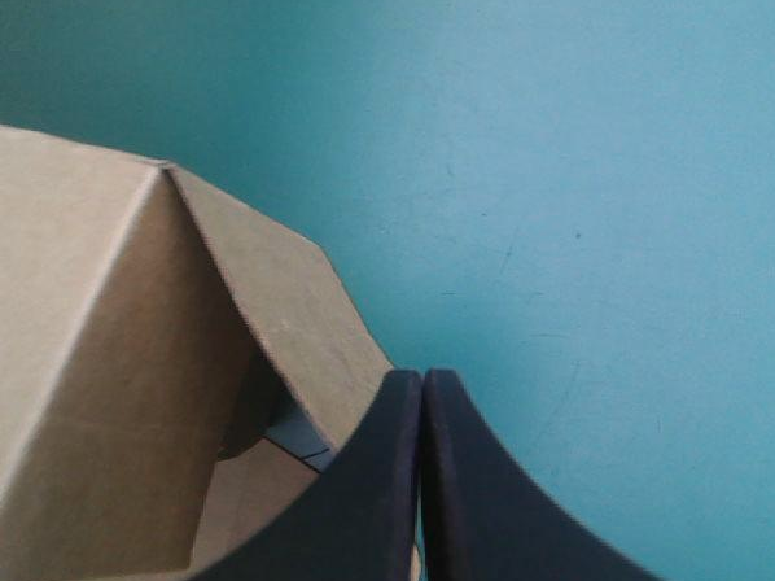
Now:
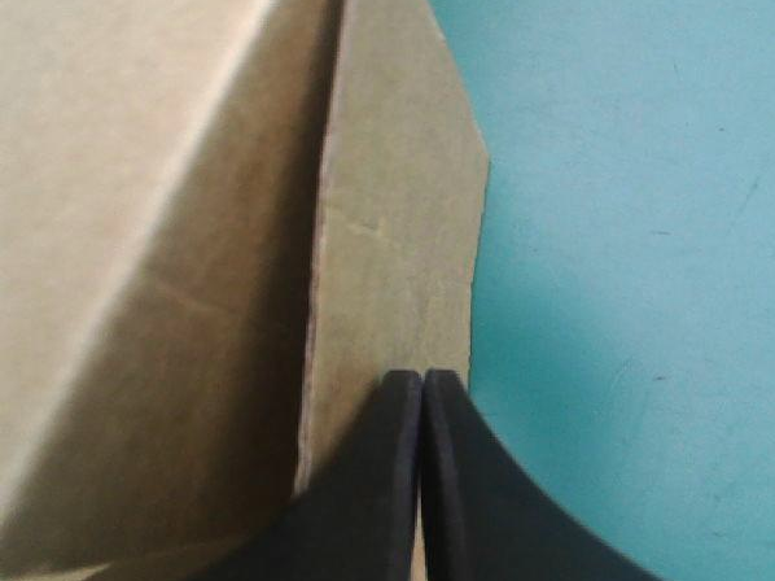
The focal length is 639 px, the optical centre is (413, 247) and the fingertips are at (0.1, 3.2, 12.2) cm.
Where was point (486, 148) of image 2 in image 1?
[317, 244]
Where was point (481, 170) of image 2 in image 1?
[322, 260]
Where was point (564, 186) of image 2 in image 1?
[377, 264]
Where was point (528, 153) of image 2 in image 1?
[348, 242]
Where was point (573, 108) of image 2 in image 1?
[378, 206]
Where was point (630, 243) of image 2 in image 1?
[427, 302]
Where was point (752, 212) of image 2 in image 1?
[509, 272]
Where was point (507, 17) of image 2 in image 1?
[328, 144]
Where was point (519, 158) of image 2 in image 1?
[342, 247]
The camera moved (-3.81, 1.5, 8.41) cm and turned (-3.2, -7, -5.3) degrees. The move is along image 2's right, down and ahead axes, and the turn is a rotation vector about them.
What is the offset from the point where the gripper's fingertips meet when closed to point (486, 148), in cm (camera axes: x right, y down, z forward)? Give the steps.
Match in image 1: (317, 244)
Lens distortion: small
Corrected for the turn = (317, 244) rotated by (3.2, 7, 5.3) degrees = (398, 203)
Disparity in x = 398 − 486 = -88 px
Pixels from centre = 398 − 413 = -15 px
Depth = (focal length × move right − pixels from centre × move ahead) ÷ disparity = (639 × (-3.81) − (-15) × 8.41) ÷ (-88) = (-2434.59 − (-126.15)) ÷ (-88) = -2308.44 ÷ (-88) = 26.2 cm
Right of the camera = (x − centre x) × depth ÷ focal length = (486 − 413) × 26.2 ÷ 639 = 3.0 cm
Down from the camera = (y − centre y) × depth ÷ focal length = (148 − 247) × 26.2 ÷ 639 = -4.1 cm
From the fingertips = (right, down, depth) − fingertips = (3.0, -4.1, 26.2) − (0.1, 3.2, 12.2) = (2.9, -7.3, 14.0) cm
Would the fingertips close on that exact spot? no
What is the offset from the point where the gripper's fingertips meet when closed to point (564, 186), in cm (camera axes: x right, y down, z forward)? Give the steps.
Match in image 1: (377, 264)
Lens distortion: small
Corrected for the turn = (377, 264) rotated by (3.2, 7, 5.3) degrees = (455, 229)
Disparity in x = 455 − 564 = -109 px
Pixels from centre = 455 − 413 = 42 px
Depth = (focal length × move right − pixels from centre × move ahead) ÷ disparity = (639 × (-3.81) − 42 × 8.41) ÷ (-109) = (-2434.59 − 353.22) ÷ (-109) = -2787.81 ÷ (-109) = 25.6 cm
Right of the camera = (x − centre x) × depth ÷ focal length = (564 − 413) × 25.6 ÷ 639 = 6.0 cm
Down from the camera = (y − centre y) × depth ÷ focal length = (186 − 247) × 25.6 ÷ 639 = -2.4 cm
From the fingertips = (right, down, depth) − fingertips = (6.0, -2.4, 25.6) − (0.1, 3.2, 12.2) = (5.9, -5.6, 13.4) cm
Would the fingertips close on that exact spot? no
